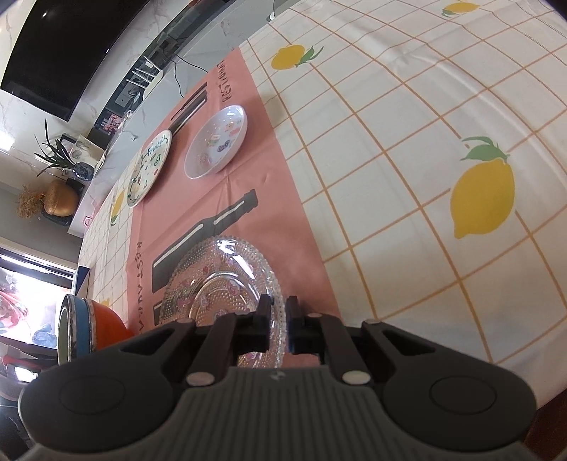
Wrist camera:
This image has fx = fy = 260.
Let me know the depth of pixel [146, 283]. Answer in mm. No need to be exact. 307 millimeters
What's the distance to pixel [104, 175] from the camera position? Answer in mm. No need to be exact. 1555 millimeters
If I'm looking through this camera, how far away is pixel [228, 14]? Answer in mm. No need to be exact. 946 millimeters
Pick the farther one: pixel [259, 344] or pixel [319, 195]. Pixel [319, 195]
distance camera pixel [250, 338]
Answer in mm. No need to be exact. 91 millimeters
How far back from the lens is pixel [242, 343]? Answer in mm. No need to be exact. 91 millimeters
